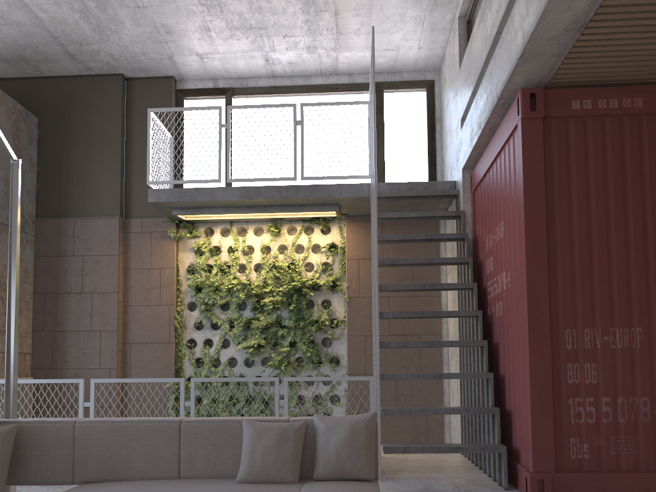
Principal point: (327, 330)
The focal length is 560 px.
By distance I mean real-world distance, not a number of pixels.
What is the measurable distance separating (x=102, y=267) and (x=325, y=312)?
3022 mm

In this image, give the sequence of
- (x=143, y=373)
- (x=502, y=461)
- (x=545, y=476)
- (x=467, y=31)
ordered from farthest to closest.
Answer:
(x=143, y=373), (x=467, y=31), (x=502, y=461), (x=545, y=476)

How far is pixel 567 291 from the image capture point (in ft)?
13.8

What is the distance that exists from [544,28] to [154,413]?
6.11 m

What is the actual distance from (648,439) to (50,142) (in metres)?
7.81

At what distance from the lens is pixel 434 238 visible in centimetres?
595

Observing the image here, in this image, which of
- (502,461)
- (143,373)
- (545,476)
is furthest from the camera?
(143,373)

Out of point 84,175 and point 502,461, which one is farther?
point 84,175

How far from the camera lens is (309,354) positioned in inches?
287

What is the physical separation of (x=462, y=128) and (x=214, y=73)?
3665 mm

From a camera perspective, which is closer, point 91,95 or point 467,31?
point 467,31

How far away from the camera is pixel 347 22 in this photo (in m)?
6.58

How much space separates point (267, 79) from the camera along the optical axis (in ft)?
25.5

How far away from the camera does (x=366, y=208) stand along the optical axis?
7.07 metres

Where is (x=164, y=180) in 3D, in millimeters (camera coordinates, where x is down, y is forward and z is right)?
(-1791, 6722, -1959)

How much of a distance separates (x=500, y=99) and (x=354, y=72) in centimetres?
368

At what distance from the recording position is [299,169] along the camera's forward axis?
7696 millimetres

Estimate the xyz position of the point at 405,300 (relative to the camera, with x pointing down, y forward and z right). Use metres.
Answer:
(-0.39, 7.29, 1.00)

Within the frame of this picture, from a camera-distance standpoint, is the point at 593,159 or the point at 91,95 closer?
the point at 593,159

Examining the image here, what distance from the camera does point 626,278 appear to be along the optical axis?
4176 mm

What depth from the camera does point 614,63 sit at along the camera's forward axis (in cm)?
405

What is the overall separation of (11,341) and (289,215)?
3901 millimetres

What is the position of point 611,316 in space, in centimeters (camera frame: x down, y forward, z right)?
(-11, 417, 210)
